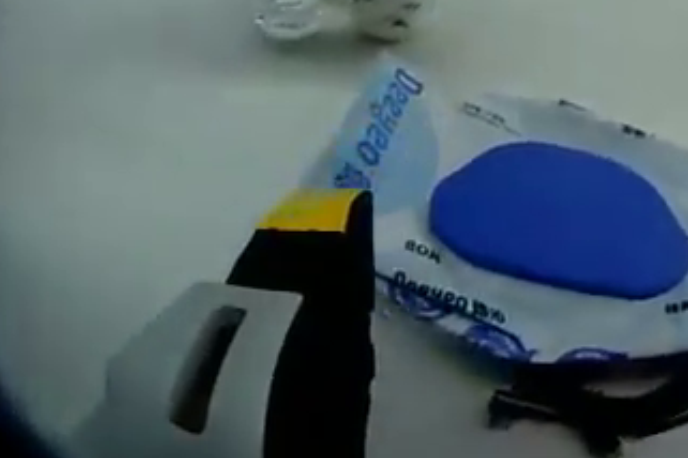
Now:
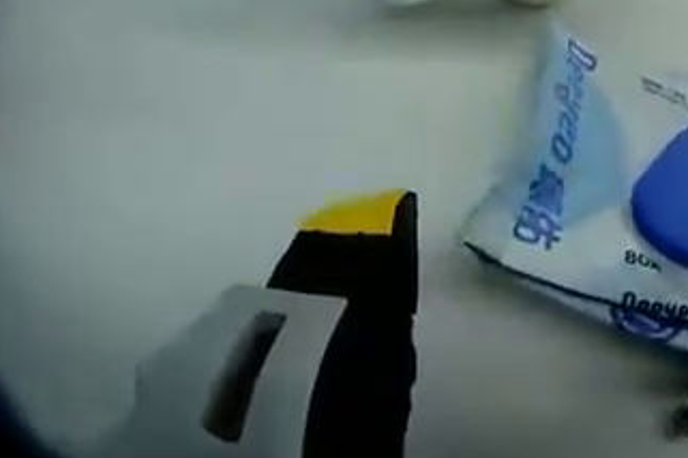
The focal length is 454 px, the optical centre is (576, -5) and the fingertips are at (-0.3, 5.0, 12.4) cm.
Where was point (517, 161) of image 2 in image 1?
[328, 160]
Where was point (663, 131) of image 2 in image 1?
[471, 148]
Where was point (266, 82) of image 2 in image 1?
[180, 101]
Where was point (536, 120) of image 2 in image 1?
[344, 132]
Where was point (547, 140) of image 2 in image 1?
[353, 145]
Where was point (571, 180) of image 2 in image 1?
[377, 181]
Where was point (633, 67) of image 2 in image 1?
[460, 92]
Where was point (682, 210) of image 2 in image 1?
[473, 214]
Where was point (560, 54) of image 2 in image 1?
[382, 81]
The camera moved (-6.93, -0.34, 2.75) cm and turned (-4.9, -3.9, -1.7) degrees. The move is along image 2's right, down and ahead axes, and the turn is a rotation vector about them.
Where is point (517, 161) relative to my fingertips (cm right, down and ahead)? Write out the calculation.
Same point in image 1: (328, 160)
Lens distortion: too large to triangulate
Depth by eye ≈ 13.2 cm
Right of the camera ≈ -1.8 cm
Down from the camera ≈ 5.1 cm
Offset = (right, down, depth) - fingertips = (-1.8, 5.1, 13.2) - (-0.3, 5.0, 12.4) = (-1.5, 0.1, 0.8) cm
If I closed now, would that point be between the fingertips? maybe
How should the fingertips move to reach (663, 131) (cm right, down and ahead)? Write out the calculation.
Same point in image 1: (471, 148)
Lens distortion: small
Without the rotation = (471, 148) rotated by (4.9, 3.9, 1.7) degrees = (501, 102)
Parallax in x = 501 - 663 = -162 px
Pixels from centre = 501 - 576 = -75 px
Depth = (focal length · move right - pixels from centre · move ahead) / parallax = (454 · (-6.93) - (-75) · 2.75) / (-162) = (-3146.22 - (-206.25)) / (-162) = -2939.97 / (-162) = 18.1 cm
Right of the camera ≈ 3.6 cm
Down from the camera ≈ 5.7 cm
Offset = (right, down, depth) - fingertips = (3.6, 5.7, 18.1) - (-0.3, 5.0, 12.4) = (3.9, 0.7, 5.7) cm
If I closed now, would that point be between the fingertips? no
